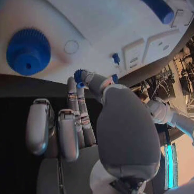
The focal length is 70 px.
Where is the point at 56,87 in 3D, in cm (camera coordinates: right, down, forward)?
(-11.8, -2.5, 18.9)

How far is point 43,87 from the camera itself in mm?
161

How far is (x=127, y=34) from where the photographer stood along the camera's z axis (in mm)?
107

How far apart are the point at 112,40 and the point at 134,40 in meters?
0.056

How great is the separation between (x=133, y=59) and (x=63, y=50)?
7.06 inches

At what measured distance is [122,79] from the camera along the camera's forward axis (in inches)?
13.50

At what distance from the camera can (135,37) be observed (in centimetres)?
11.7

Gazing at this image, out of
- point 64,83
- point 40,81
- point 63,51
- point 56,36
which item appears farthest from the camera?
point 64,83

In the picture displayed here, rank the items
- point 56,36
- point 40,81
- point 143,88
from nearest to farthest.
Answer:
point 56,36
point 40,81
point 143,88

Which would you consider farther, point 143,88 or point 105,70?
point 143,88

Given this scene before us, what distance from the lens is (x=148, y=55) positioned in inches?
6.95

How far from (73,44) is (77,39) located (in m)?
0.011

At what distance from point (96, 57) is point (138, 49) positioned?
4.16 inches

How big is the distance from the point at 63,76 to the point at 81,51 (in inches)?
2.81

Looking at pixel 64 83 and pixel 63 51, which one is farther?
pixel 64 83

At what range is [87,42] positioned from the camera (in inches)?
4.10

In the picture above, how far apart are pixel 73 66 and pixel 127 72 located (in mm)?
223

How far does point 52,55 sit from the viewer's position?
0.311 ft

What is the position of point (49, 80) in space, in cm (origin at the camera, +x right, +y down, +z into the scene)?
(-11.0, -3.3, 14.4)

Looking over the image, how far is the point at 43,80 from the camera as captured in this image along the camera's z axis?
5.39 inches

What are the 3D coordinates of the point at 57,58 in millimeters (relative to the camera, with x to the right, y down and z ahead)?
(-68, -54, 105)

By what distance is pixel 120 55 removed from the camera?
0.527ft

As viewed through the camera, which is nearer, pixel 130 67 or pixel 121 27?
pixel 121 27
